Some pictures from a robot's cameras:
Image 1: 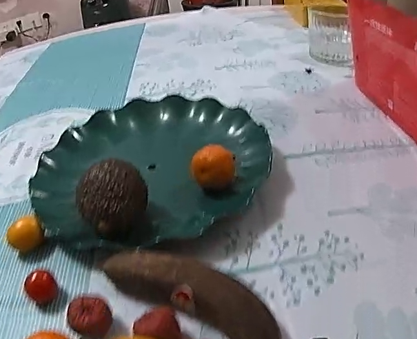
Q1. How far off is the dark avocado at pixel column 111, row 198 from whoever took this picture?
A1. 29.6 centimeters

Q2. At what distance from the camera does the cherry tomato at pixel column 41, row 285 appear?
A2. 27.3 centimeters

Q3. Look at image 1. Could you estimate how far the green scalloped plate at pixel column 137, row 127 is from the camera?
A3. 46.1 centimeters

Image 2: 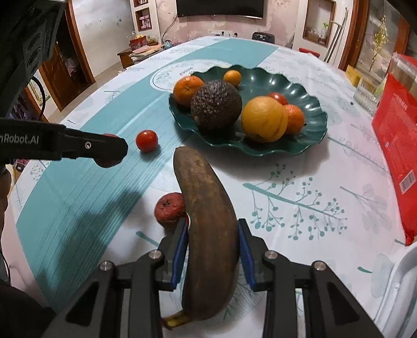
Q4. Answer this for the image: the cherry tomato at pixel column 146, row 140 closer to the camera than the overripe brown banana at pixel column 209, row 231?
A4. No

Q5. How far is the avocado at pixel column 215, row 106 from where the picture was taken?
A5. 16.6 centimeters

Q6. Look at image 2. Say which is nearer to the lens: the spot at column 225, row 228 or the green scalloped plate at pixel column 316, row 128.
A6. The spot at column 225, row 228

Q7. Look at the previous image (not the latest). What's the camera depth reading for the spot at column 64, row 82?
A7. 64.0 centimeters

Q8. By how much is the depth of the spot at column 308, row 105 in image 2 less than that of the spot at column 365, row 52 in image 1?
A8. 22.8 centimeters

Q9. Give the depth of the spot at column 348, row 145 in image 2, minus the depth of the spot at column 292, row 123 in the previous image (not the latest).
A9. -25.6 centimeters

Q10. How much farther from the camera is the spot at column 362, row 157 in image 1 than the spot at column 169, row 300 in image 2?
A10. 29.0 centimeters

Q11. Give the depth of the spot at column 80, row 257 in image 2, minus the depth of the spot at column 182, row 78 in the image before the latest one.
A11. -46.0 centimeters

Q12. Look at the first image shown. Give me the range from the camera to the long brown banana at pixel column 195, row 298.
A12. 24.7 centimeters

